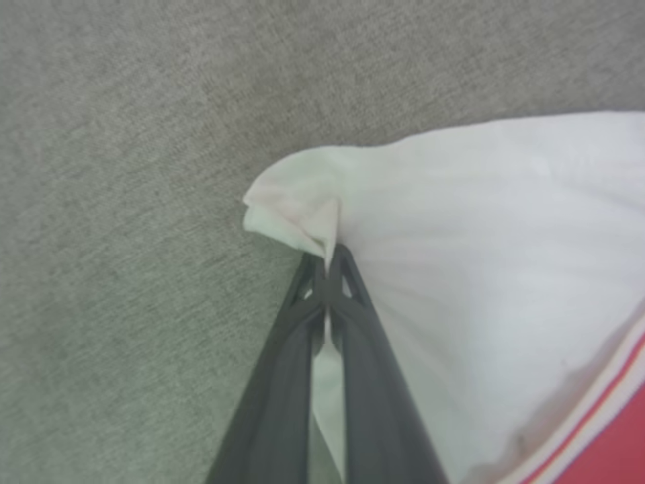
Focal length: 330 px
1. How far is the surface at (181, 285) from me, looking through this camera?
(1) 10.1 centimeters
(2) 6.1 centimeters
1
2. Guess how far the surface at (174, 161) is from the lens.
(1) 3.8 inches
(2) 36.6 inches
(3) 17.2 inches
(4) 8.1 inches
1
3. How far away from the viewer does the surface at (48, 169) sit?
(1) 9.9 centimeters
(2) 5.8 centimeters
1
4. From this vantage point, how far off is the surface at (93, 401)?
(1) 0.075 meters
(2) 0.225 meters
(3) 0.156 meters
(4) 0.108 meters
4
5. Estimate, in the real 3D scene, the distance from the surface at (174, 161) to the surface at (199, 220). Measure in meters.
0.019 meters
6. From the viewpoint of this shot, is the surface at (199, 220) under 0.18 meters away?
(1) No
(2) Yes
2
